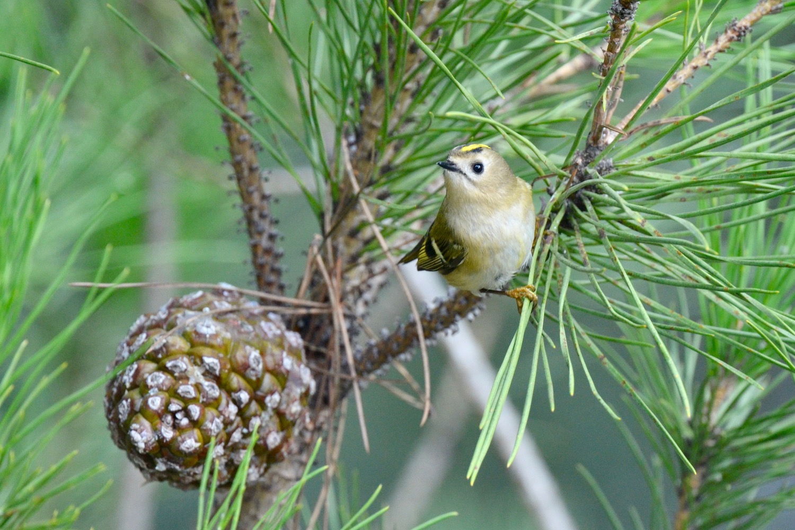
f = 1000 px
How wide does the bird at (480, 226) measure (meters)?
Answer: about 0.047 m
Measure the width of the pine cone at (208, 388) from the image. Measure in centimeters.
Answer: about 8.1 cm
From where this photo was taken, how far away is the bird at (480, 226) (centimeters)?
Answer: about 45.9 cm
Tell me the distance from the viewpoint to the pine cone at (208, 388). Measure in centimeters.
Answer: about 38.8 cm
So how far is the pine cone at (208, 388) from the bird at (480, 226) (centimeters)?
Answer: about 14.8 cm
